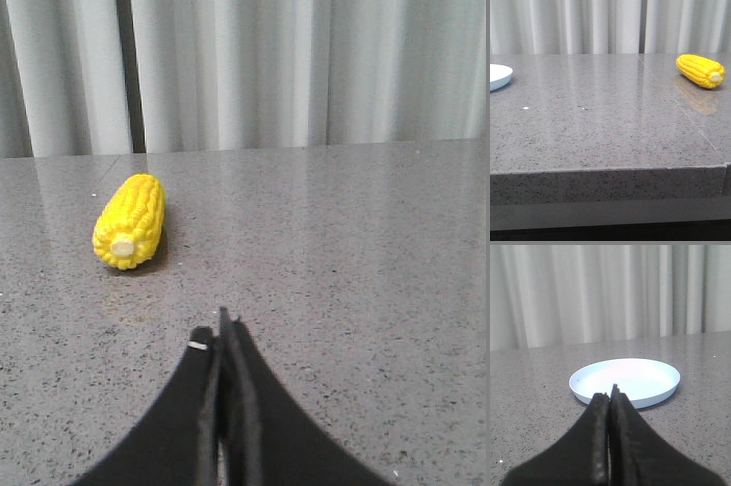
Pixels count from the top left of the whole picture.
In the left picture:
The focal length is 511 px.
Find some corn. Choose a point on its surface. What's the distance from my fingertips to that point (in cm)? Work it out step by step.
Where the fingertips would meet: at (225, 364), depth ≈ 11.7 cm
Corn: at (129, 222), depth ≈ 37.8 cm
Ahead = object depth − fingertip depth = 37.8 − 11.7 = 26.1 cm
Right of the fingertips ≈ -6.4 cm
Down from the fingertips ≈ -3.3 cm
Straight-line distance = √(ahead² + right² + down²) = √(26.1² + (-6.4)² + (-3.3)²) = 27.1 cm
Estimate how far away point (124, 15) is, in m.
0.72
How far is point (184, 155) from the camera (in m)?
0.75
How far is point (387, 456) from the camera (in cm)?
21.8
